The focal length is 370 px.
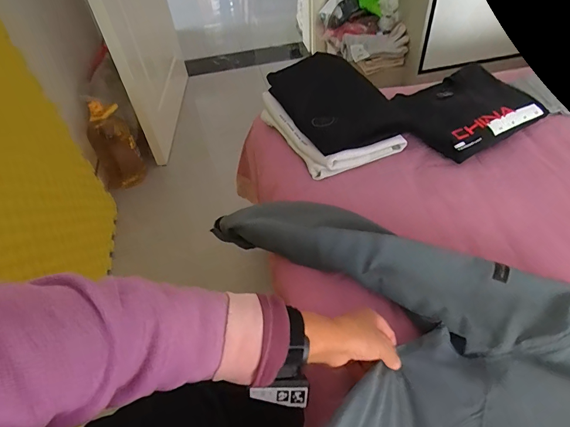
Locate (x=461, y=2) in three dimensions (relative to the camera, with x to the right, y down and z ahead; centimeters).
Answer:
(78.6, -94.0, 163.0)

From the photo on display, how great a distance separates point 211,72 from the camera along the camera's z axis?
2.453m

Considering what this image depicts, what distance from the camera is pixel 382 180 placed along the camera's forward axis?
27.58 inches

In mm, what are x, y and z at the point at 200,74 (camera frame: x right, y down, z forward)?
(-552, -909, 2402)

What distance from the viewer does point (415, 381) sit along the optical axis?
1.448ft

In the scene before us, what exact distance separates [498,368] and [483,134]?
0.481 meters

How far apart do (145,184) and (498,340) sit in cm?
145.6

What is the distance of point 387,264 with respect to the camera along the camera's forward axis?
0.534 metres

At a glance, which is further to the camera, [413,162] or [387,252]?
[413,162]

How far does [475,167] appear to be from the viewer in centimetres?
75.1

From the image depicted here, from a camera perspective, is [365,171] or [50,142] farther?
[50,142]

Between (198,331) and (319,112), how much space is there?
535 mm

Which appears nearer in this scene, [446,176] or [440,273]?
[440,273]

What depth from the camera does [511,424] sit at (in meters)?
0.423

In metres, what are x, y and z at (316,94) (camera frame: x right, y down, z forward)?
(0.065, -0.245, 0.756)

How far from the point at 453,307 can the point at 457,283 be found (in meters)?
0.040

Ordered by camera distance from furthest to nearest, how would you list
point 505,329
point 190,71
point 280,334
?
point 190,71 → point 505,329 → point 280,334

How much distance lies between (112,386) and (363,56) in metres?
1.916

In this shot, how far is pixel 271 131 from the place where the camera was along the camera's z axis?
36.16 inches

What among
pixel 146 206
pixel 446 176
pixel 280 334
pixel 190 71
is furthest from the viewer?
pixel 190 71

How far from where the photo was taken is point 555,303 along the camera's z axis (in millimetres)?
507

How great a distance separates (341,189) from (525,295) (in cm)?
36.0

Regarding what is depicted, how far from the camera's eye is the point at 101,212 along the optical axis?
1.295 m
